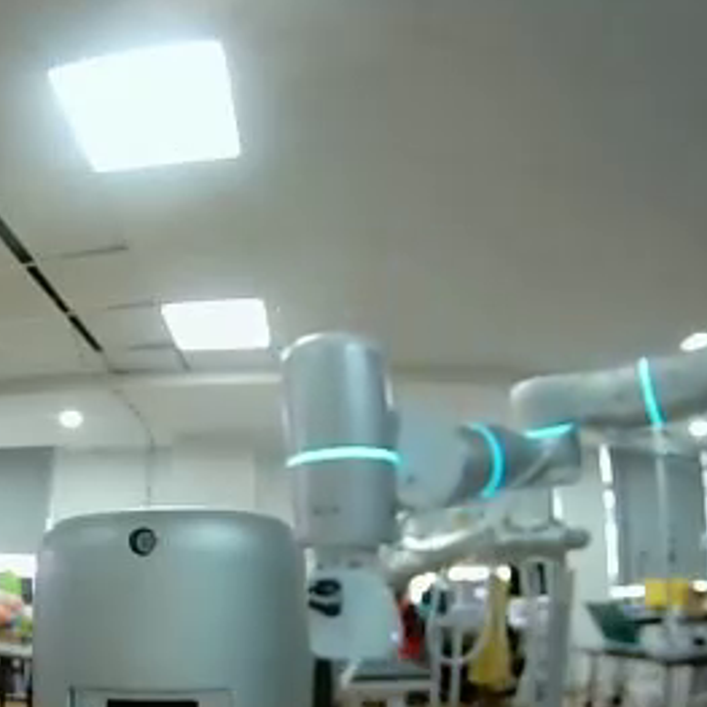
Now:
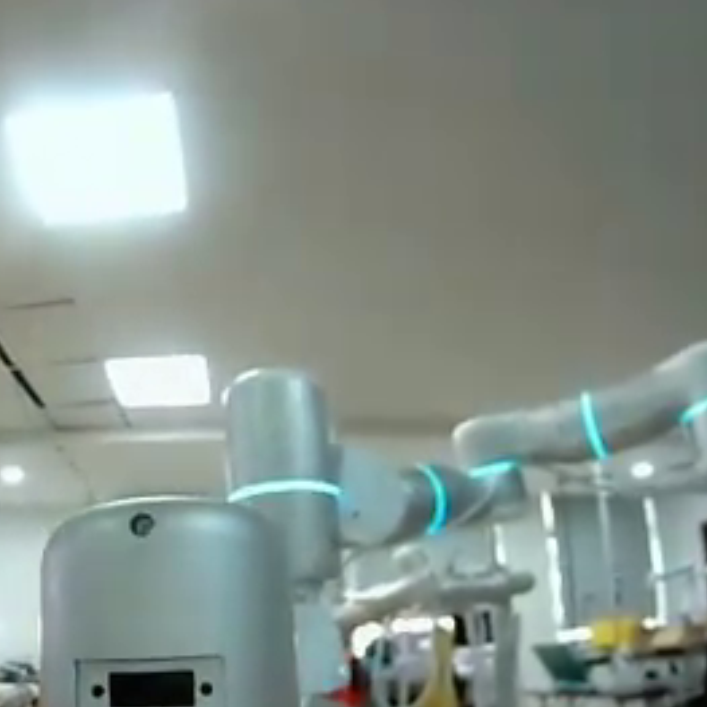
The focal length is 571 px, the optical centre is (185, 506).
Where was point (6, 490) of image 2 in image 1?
[65, 434]
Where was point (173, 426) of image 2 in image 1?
[234, 369]
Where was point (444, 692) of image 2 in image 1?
[498, 643]
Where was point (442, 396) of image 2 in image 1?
[501, 343]
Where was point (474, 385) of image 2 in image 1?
[533, 333]
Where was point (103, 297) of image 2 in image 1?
[158, 242]
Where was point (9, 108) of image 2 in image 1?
[52, 61]
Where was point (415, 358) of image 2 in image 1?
[474, 305]
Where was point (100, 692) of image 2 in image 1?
moved
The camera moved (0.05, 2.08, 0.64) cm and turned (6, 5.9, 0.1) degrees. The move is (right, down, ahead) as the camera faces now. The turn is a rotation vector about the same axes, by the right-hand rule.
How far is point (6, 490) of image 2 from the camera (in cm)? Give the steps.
In image 1: (65, 434)
Lens distortion: small
Without the rotation = (65, 434) rotated by (-6, -5.9, -0.1) degrees = (3, 493)
Shift in x = 3 − 6 = -3 px, too small to triangulate
Depth ≈ 519.2 cm
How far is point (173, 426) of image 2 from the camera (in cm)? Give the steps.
In image 1: (234, 369)
Lens distortion: small
Without the rotation = (234, 369) rotated by (-6, -5.9, -0.1) degrees = (174, 431)
Shift in y = 431 − 426 = 5 px, too small to triangulate
Depth ≈ 420.2 cm
